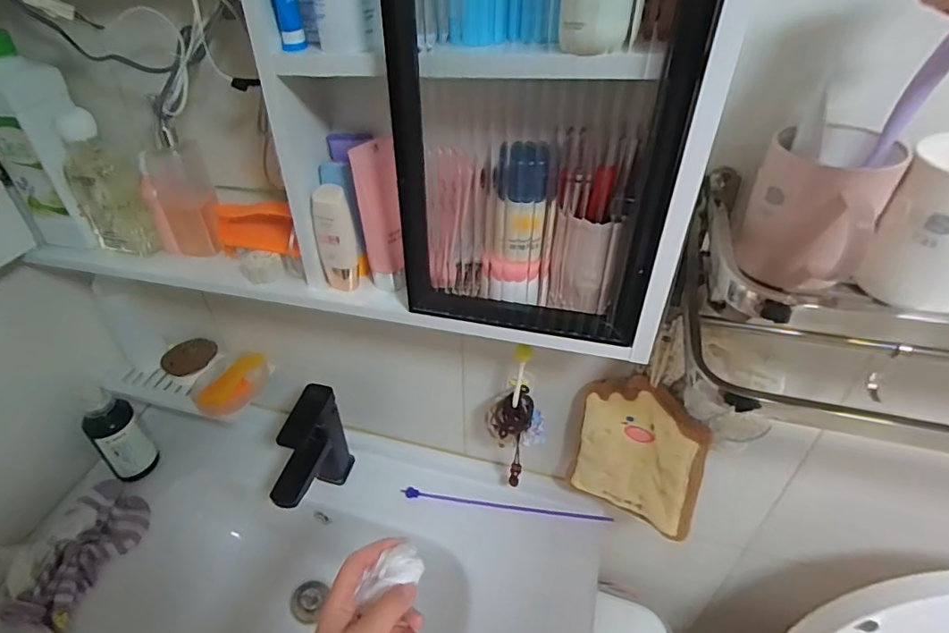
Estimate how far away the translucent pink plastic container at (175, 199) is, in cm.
61.6
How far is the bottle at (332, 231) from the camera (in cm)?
51.9
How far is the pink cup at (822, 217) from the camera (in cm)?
38.3
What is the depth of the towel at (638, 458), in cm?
60.9
